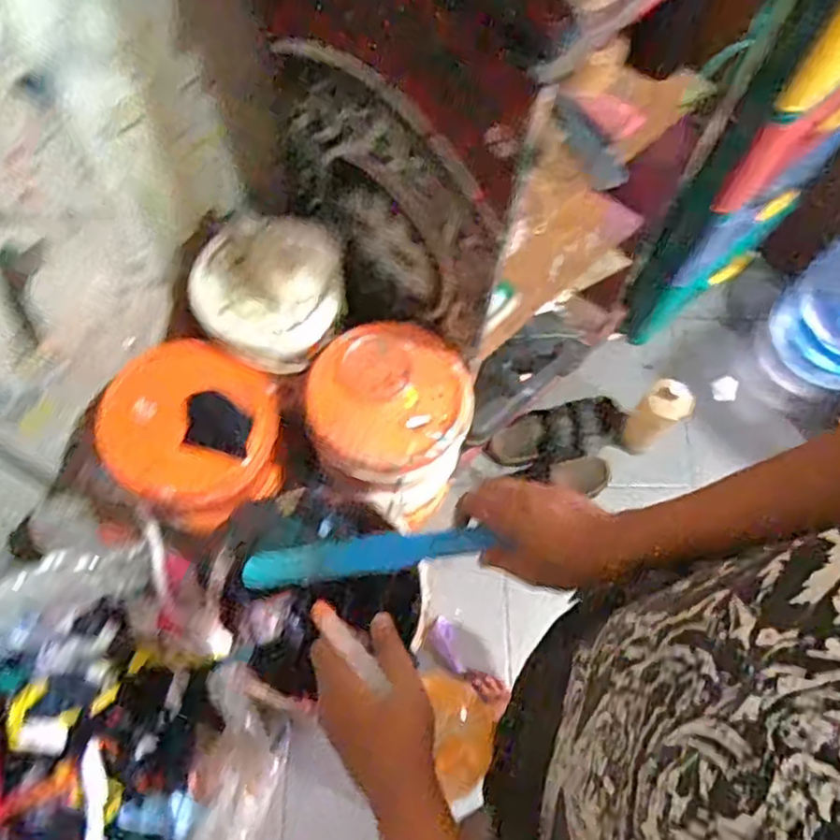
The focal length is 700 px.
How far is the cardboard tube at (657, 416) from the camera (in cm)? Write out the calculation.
Opposite edges: (620, 444), (690, 391)
Actual size ≈ 17.5 cm
Size in pixels = √((690 - 620)² + (444 - 391)²) = 88 px
Depth = focal length · actual size / size in pixels = 700 · 17.5 / 88 = 139.2 cm
